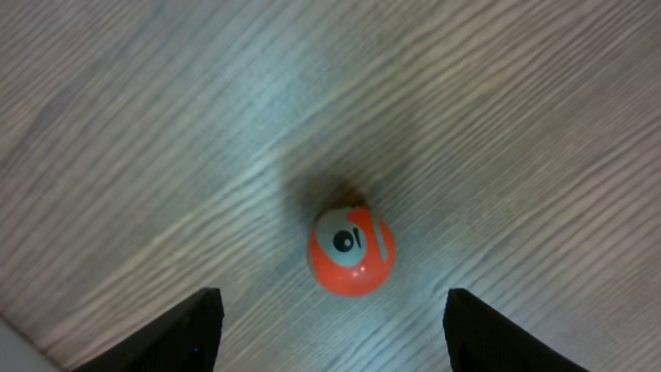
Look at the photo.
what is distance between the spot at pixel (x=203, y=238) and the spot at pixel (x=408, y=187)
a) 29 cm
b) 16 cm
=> b)
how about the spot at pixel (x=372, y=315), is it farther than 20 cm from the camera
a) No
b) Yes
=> b)
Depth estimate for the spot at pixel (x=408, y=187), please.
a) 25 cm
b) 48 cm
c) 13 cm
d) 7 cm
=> a)
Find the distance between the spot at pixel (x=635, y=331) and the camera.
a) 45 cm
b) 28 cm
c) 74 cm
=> b)
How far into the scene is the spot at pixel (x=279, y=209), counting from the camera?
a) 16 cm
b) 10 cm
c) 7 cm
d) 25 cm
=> d)
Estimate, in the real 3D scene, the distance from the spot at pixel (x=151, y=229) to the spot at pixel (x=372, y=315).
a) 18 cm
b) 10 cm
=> a)
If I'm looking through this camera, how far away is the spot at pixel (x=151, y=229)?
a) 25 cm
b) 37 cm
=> a)
